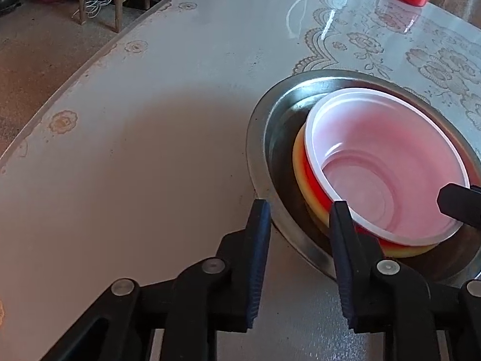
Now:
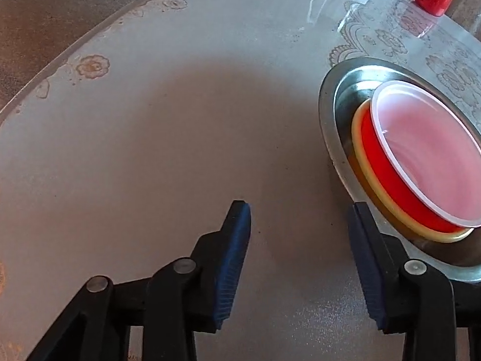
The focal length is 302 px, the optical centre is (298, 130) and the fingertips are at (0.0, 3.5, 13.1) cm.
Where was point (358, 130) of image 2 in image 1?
[298, 153]
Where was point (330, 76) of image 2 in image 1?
[265, 100]
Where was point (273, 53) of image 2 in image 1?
[231, 80]
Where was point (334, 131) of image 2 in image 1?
[262, 160]
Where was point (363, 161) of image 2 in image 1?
[303, 186]
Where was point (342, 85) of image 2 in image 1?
[278, 107]
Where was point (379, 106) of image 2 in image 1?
[323, 121]
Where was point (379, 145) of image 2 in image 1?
[311, 169]
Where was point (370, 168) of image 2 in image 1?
[311, 192]
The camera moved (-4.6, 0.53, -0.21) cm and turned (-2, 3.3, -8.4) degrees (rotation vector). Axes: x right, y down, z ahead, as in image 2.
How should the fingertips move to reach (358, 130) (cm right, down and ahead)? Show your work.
Same point in image 1: (298, 153)
Lens distortion: small
Corrected for the turn = (298, 153) rotated by (2, -3.3, 8.4) degrees = (278, 141)
Parallax in x = 278 - 358 = -80 px
Pixels from centre = 278 - 298 = -20 px
Depth = (focal length * move right - pixels from centre * move ahead) / parallax = (302 * (-4.6) - (-20) * (-0.21)) / (-80) = (-1389.2 - 4.2) / (-80) = -1393.4 / (-80) = 17.4 cm
Right of the camera = (x - centre x) * depth / focal length = (358 - 298) * 17.4 / 302 = 3.5 cm
Down from the camera = (y - centre y) * depth / focal length = (130 - 130) * 17.4 / 302 = 0.0 cm
From the fingertips = (right, down, depth) - fingertips = (3.5, 0.0, 17.4) - (0.0, 3.5, 13.1) = (3.5, -3.5, 4.3) cm
Between the fingers? no
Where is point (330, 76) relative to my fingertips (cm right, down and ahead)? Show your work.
Same point in image 1: (265, 100)
Lens distortion: small
Corrected for the turn = (265, 100) rotated by (2, -3.3, 8.4) degrees = (253, 83)
Parallax in x = 253 - 330 = -77 px
Pixels from centre = 253 - 298 = -45 px
Depth = (focal length * move right - pixels from centre * move ahead) / parallax = (302 * (-4.6) - (-45) * (-0.21)) / (-77) = (-1389.2 - 9.45) / (-77) = -1398.65 / (-77) = 18.2 cm
Right of the camera = (x - centre x) * depth / focal length = (330 - 298) * 18.2 / 302 = 1.9 cm
Down from the camera = (y - centre y) * depth / focal length = (76 - 130) * 18.2 / 302 = -3.3 cm
From the fingertips = (right, down, depth) - fingertips = (1.9, -3.3, 18.2) - (0.0, 3.5, 13.1) = (1.9, -6.8, 5.1) cm
Between the fingers? no
